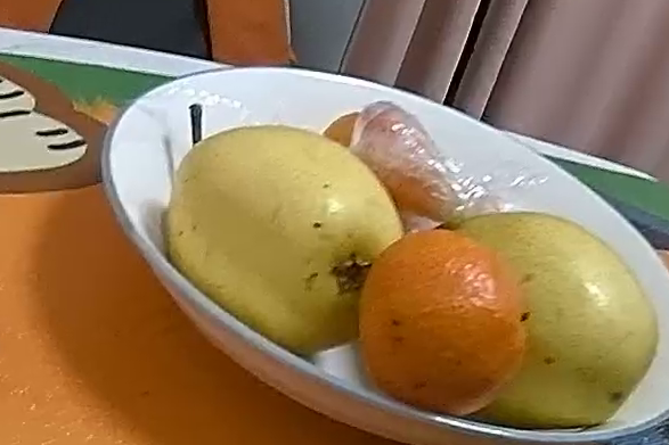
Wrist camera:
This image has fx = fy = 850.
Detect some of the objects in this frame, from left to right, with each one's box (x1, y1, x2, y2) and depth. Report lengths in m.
1. yellow-green pear: [165, 125, 402, 355]; 0.202 m
2. plastic-wrapped fruit: [324, 101, 496, 224]; 0.228 m
3. orange fruit: [358, 230, 527, 414]; 0.183 m
4. yellow-green pear: [458, 212, 658, 429]; 0.206 m

